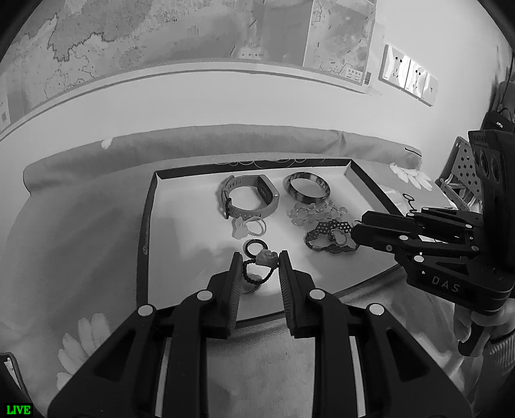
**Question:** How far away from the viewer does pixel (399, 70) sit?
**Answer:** 26.7cm

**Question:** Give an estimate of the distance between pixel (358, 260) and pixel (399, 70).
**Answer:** 41.3cm

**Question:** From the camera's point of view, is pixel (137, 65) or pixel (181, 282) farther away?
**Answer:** pixel (137, 65)

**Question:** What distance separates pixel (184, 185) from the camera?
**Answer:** 23.7cm

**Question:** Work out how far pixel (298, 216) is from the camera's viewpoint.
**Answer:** 22.7cm

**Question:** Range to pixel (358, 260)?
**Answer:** 19.3cm

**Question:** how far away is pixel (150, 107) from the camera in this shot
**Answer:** 24.9cm

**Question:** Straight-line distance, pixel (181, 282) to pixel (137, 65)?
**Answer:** 30.2cm

